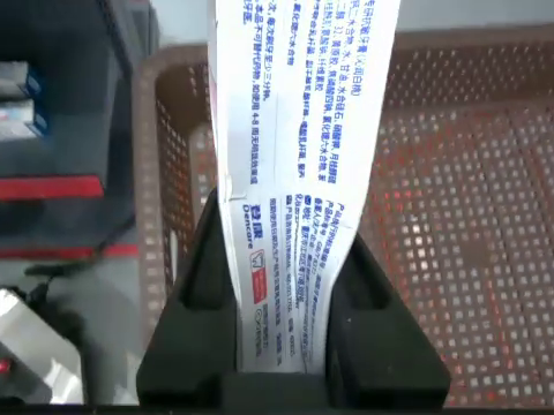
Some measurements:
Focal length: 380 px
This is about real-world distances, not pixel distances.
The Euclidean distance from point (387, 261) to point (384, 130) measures 13.6 centimeters.
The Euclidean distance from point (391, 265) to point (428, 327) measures 6.6 centimeters.
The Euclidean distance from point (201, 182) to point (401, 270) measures 21.3 centimeters.
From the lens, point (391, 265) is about 37.8 centimeters away.
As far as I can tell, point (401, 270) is 37.8 centimeters from the camera.
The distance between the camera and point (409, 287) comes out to 37.4 centimeters.
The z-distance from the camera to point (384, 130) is 40.7 centimeters.
